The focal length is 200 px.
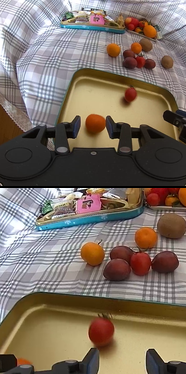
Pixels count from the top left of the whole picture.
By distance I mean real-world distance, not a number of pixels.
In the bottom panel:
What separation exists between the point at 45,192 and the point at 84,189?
0.453ft

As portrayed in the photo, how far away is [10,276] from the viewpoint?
43.6 centimetres

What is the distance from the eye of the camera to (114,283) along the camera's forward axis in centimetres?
32.9

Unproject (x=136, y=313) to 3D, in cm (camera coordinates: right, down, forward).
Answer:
(6.1, 4.6, 29.0)

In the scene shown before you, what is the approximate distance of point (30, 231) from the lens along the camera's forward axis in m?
0.58

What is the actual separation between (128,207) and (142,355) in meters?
0.36

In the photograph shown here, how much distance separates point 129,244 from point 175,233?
0.10 metres

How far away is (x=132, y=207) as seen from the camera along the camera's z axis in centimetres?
48.5

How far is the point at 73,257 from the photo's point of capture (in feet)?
1.39

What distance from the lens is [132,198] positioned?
0.50 metres

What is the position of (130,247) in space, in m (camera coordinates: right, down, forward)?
(0.072, -0.067, 0.404)

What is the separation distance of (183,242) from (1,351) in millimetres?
379

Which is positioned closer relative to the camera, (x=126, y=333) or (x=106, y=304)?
(x=126, y=333)

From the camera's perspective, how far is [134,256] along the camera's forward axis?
328 millimetres

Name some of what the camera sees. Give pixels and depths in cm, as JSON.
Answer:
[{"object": "white plate", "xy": [182, 209], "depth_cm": 47.0}, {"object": "red tomato", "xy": [101, 332], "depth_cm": 25.4}, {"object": "gold tin tray", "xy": [174, 323], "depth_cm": 26.8}, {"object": "teal tin", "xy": [90, 220], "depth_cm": 51.6}]

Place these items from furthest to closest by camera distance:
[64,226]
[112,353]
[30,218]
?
[30,218]
[64,226]
[112,353]

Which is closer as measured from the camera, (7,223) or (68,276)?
(68,276)

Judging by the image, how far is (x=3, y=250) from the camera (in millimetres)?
567
